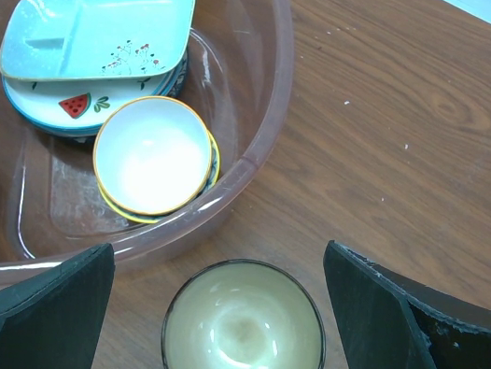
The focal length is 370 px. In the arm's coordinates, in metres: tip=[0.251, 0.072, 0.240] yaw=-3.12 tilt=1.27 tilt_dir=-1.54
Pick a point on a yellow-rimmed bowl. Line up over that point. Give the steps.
Yellow-rimmed bowl: pixel (152, 149)
Where the gripper would land: (226, 308)
Error right in the image ≈ -0.070 m
Error up in the image ≈ 0.144 m
Image right, in the arm's axes = (cos(yaw), sin(yaw)) = (cos(-3.12), sin(-3.12)) = (-1.000, -0.022)
Image up, in the arm's axes = (-sin(yaw), cos(yaw)) = (0.022, -1.000)
Move = error right × image right + error up × image up = -0.070 × (-1.000, -0.022) + 0.144 × (0.022, -1.000) = (0.073, -0.142) m
Target = tip + move = (0.251, 0.072) + (0.073, -0.142) = (0.324, -0.070) m
Length of the move = √(0.073² + (-0.142)²) = 0.160 m
Lined up before the move (within 0.02 m)? 0.160 ≥ 0.02, so no
